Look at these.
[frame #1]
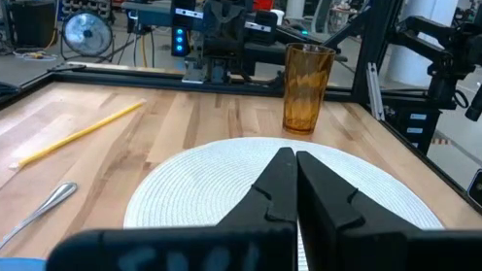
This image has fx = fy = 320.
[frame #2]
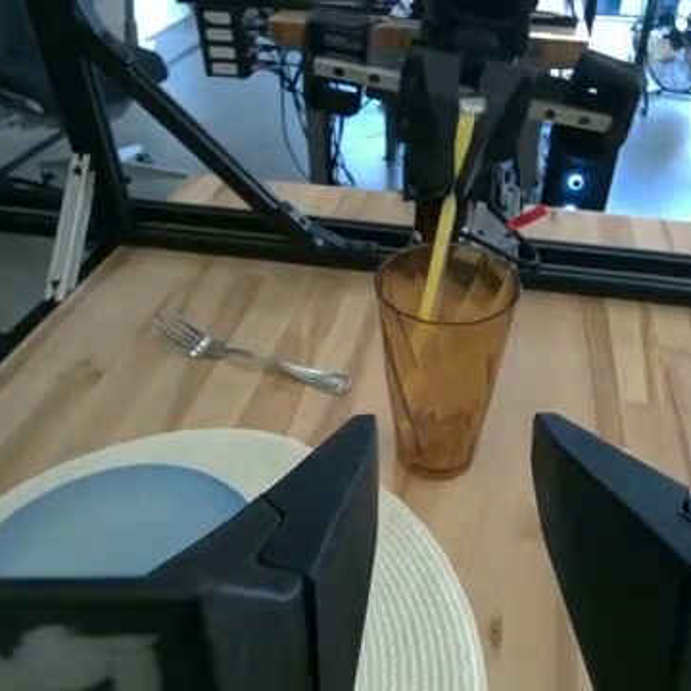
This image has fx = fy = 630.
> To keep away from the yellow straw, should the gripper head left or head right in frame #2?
Left.
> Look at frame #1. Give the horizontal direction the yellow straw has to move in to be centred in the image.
Right.
